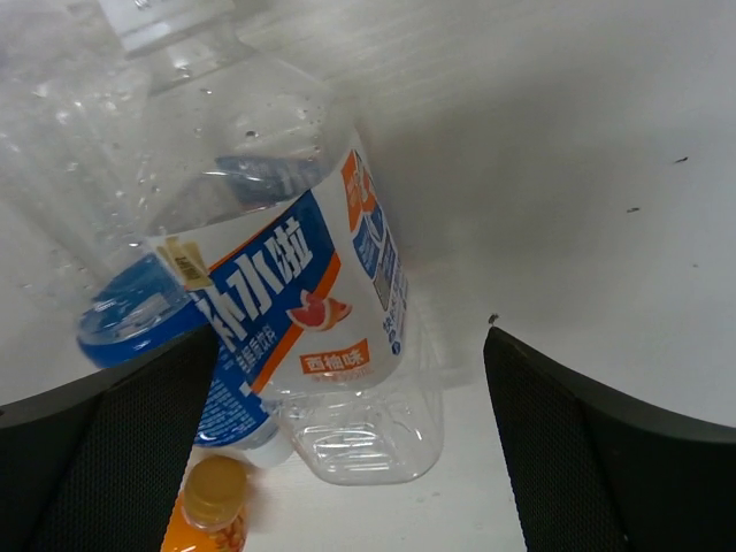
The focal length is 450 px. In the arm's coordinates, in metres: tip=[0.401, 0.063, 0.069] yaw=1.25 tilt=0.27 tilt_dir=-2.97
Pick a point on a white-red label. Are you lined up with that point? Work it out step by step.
White-red label: pixel (311, 286)
Going straight down, the gripper lands at: (349, 333)
Error right in the image ≈ -0.008 m
Error up in the image ≈ 0.027 m
Image right, in the arm's axes = (cos(yaw), sin(yaw)) = (cos(1.25), sin(1.25)) = (0.315, 0.949)
Image up, in the arm's axes = (-sin(yaw), cos(yaw)) = (-0.949, 0.315)
Move = error right × image right + error up × image up = -0.008 × (0.315, 0.949) + 0.027 × (-0.949, 0.315) = (-0.028, 0.001) m
Goal = tip + move = (0.401, 0.063) + (-0.028, 0.001) = (0.373, 0.064) m
Length of the move = √((-0.028)² + 0.001²) = 0.028 m
Lined up (within 0.02 m)? 0.028 ≥ 0.02, so no
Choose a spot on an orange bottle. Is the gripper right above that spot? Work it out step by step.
Orange bottle: pixel (213, 506)
Going straight down, the gripper lands at: (349, 333)
Error right in the image ≈ -0.096 m
Error up in the image ≈ -0.190 m
Image right, in the arm's axes = (cos(yaw), sin(yaw)) = (cos(1.25), sin(1.25)) = (0.315, 0.949)
Image up, in the arm's axes = (-sin(yaw), cos(yaw)) = (-0.949, 0.315)
Move = error right × image right + error up × image up = -0.096 × (0.315, 0.949) + (-0.190) × (-0.949, 0.315) = (0.150, -0.151) m
Goal = tip + move = (0.401, 0.063) + (0.150, -0.151) = (0.551, -0.088) m
Length of the move = √(0.150² + (-0.151)²) = 0.213 m
Lined up (within 0.02 m)? 0.213 ≥ 0.02, so no
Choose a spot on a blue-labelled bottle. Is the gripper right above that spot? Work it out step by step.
Blue-labelled bottle: pixel (237, 398)
Going straight down, the gripper lands at: (349, 333)
Error right in the image ≈ -0.044 m
Error up in the image ≈ -0.039 m
Image right, in the arm's axes = (cos(yaw), sin(yaw)) = (cos(1.25), sin(1.25)) = (0.315, 0.949)
Image up, in the arm's axes = (-sin(yaw), cos(yaw)) = (-0.949, 0.315)
Move = error right × image right + error up × image up = -0.044 × (0.315, 0.949) + (-0.039) × (-0.949, 0.315) = (0.023, -0.054) m
Goal = tip + move = (0.401, 0.063) + (0.023, -0.054) = (0.424, 0.009) m
Length of the move = √(0.023² + (-0.054)²) = 0.059 m
Lined up (within 0.02 m)? 0.059 ≥ 0.02, so no
